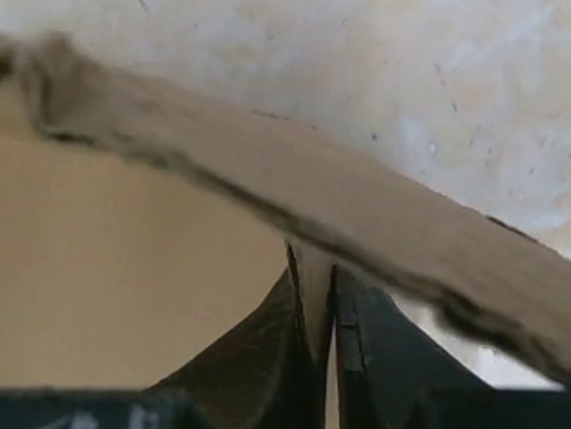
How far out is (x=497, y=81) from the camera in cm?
31.1

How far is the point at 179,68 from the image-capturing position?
1.130 feet

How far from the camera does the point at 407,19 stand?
0.321m

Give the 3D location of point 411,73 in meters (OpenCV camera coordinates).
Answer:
(0.057, -0.064, 0.320)

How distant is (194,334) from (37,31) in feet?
0.594

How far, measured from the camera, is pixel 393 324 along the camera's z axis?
10.5cm

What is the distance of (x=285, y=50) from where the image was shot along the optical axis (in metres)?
0.333

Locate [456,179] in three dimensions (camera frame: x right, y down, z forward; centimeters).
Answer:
(7.6, -1.5, 31.3)

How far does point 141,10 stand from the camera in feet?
1.149

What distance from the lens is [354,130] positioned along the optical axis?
32.4 cm

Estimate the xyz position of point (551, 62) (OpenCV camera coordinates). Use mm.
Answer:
(118, -67, 306)

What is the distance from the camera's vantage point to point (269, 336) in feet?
0.329

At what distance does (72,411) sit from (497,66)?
30.6cm

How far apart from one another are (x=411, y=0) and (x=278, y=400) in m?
0.275

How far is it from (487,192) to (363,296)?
0.208 m

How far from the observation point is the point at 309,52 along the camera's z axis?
331mm
